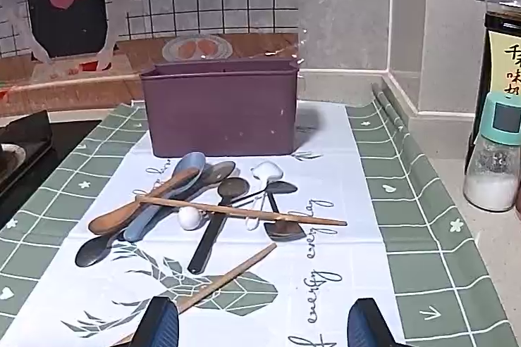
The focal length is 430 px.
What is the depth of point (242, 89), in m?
0.489
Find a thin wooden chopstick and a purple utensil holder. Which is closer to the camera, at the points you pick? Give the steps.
Thin wooden chopstick: at (144, 199), depth ≈ 42.2 cm
Purple utensil holder: at (230, 107), depth ≈ 50.0 cm
Compare the depths: 42.2 < 50.0
Closer: thin wooden chopstick
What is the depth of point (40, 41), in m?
0.684
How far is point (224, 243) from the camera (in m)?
0.382
